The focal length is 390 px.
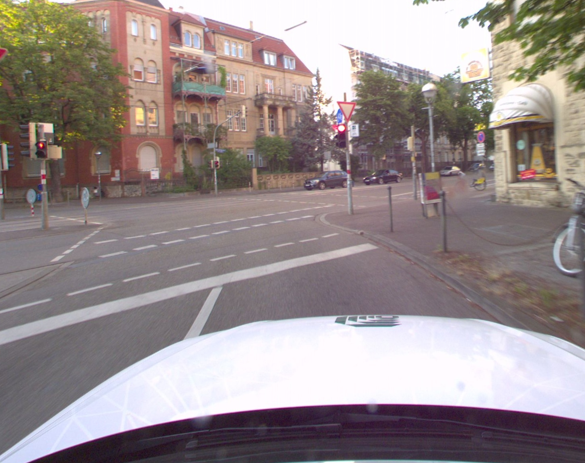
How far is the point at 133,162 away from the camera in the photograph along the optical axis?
36002 mm

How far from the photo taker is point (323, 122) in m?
41.5

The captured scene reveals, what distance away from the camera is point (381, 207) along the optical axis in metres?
15.0

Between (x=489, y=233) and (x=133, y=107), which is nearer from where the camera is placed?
(x=489, y=233)

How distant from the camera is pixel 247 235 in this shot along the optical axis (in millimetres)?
10240

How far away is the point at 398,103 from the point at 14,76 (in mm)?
34377

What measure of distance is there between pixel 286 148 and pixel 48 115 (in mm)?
19088

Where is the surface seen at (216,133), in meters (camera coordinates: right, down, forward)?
(-7.13, -9.35, 38.51)

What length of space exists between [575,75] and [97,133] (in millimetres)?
31406

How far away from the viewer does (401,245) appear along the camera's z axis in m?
7.08

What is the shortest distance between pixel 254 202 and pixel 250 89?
84.2 ft

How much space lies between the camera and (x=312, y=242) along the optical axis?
8.78 m

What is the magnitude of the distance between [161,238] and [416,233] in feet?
21.7

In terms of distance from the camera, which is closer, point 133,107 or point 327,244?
point 327,244

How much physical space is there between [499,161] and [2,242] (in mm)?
14452

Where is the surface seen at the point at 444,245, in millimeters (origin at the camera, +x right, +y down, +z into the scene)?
(2528, 247, 6233)

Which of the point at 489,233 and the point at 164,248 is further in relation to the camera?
the point at 164,248

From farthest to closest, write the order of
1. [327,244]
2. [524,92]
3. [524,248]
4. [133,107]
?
[133,107] > [524,92] > [327,244] > [524,248]

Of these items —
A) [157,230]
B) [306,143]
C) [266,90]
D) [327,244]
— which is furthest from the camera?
[266,90]

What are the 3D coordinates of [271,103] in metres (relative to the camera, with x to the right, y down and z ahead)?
(-2.27, -13.83, 42.49)

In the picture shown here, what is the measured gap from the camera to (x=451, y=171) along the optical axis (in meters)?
52.5

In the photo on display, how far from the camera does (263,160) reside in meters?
43.1

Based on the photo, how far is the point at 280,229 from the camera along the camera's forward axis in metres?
10.9
